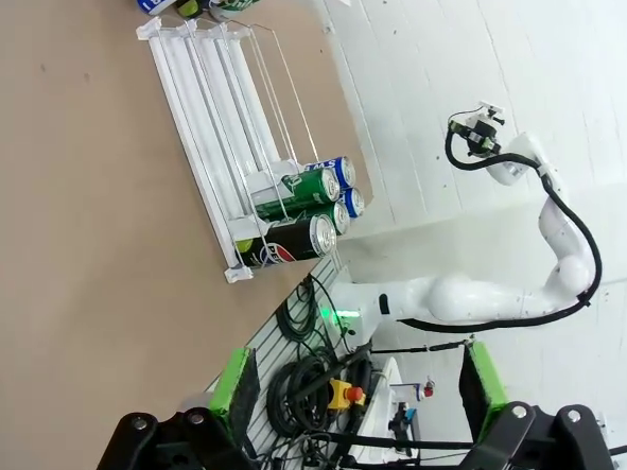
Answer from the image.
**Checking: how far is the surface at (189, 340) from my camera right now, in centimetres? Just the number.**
45

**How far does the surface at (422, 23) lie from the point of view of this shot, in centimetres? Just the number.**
164

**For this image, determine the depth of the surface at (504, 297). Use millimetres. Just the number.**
829

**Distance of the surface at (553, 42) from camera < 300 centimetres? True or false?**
true

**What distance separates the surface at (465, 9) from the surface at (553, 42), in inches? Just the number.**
18

